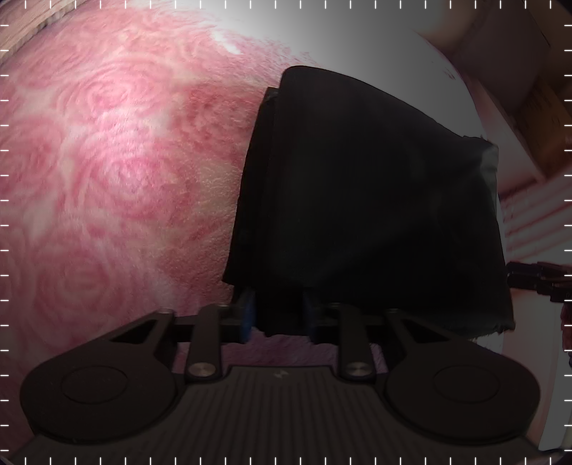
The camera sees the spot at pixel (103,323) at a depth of 0.123 m.
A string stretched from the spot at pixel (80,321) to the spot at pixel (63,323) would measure 0.013 m.
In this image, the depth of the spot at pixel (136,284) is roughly 0.138 m.
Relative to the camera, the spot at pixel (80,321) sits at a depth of 0.118 m.
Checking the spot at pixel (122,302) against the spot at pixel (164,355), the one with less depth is the spot at pixel (164,355).
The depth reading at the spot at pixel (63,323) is 0.113 m.
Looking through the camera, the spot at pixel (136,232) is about 0.148 m away.
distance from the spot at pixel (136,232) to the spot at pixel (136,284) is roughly 0.032 m
